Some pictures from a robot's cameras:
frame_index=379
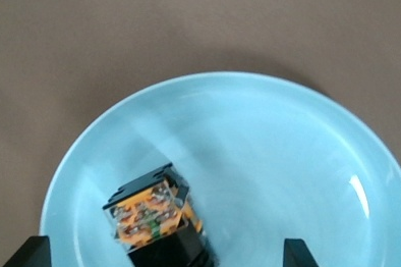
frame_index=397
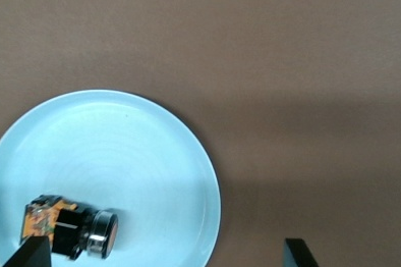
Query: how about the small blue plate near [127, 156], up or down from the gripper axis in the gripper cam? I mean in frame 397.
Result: Up, in the camera frame.
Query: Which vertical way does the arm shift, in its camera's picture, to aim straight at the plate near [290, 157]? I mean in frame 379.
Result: Shift up.
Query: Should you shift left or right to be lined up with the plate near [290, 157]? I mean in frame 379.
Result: Hmm, right.
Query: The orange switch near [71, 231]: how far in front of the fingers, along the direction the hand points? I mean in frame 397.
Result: 127 mm forward.
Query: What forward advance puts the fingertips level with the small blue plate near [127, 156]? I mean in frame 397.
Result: Estimated 156 mm.
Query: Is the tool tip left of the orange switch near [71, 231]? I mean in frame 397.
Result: Nope
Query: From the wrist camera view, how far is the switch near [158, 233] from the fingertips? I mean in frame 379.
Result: 21 mm.
